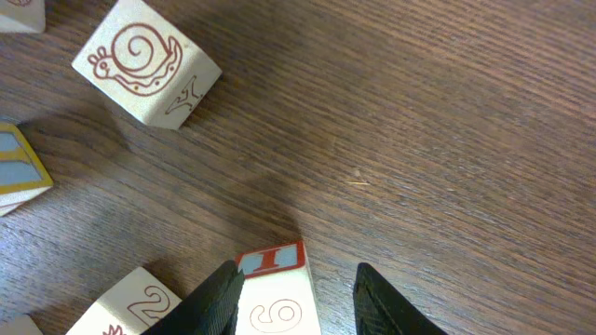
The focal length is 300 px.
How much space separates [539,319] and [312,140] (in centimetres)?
13.2

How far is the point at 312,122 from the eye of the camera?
0.130 metres

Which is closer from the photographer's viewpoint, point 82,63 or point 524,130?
point 82,63

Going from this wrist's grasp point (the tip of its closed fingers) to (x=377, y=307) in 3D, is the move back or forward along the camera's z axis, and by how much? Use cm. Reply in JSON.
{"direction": "back", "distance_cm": 2.5}

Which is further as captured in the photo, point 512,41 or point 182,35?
point 512,41

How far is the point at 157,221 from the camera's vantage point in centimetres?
13.1

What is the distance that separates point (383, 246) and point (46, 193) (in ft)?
0.488

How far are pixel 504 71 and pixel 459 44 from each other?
2.3 cm

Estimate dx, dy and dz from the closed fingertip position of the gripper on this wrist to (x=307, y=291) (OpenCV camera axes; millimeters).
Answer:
(5, 9, 10)

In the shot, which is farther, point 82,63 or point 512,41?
point 512,41

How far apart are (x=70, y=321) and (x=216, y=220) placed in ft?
0.263

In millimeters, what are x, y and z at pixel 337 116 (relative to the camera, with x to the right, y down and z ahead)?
(18, -21, 130)

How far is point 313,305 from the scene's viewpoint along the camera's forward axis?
4.13 inches

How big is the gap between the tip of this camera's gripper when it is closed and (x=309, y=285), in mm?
13

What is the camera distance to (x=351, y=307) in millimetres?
134

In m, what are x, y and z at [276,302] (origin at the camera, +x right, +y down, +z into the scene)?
(-0.007, 0.047, 0.104)

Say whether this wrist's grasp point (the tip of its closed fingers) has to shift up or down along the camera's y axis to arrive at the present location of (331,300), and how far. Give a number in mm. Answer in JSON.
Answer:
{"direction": "down", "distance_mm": 25}

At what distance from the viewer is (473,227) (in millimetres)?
133

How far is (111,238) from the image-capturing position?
13.1cm

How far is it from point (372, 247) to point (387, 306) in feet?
0.228

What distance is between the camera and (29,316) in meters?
0.133

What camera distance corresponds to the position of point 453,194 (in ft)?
0.434

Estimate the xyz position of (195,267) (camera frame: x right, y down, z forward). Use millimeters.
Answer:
(-44, 44, 132)

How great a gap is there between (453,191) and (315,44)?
0.088 m

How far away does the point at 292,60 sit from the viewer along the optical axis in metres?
0.128
